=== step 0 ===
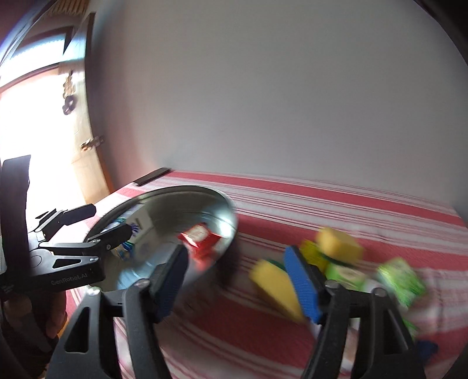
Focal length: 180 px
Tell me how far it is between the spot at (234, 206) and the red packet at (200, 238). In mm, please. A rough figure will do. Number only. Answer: 166
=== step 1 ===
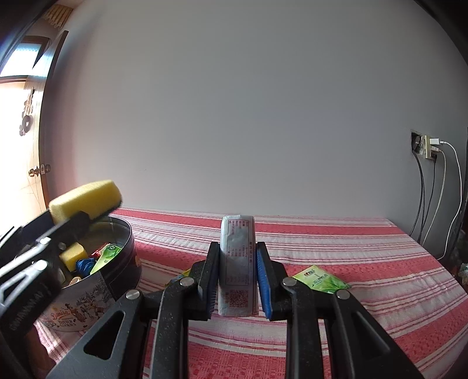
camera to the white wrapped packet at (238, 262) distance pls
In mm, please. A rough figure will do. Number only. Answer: 109
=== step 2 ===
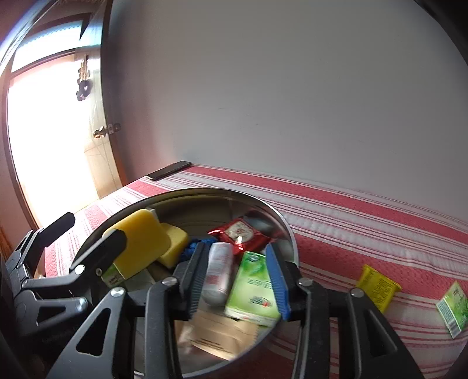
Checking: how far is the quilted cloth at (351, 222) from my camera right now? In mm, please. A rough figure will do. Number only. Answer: 279
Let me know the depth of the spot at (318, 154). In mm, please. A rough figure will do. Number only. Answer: 395
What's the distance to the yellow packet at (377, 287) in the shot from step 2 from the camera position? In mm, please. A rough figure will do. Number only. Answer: 141
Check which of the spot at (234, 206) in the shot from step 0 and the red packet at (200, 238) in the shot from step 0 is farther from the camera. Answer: spot at (234, 206) in the shot from step 0
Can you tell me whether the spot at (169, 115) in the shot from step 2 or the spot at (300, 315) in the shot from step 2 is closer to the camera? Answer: spot at (300, 315) in the shot from step 2
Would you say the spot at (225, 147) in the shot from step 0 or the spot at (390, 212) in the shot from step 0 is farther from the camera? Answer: spot at (225, 147) in the shot from step 0
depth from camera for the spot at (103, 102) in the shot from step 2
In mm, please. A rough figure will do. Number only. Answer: 658
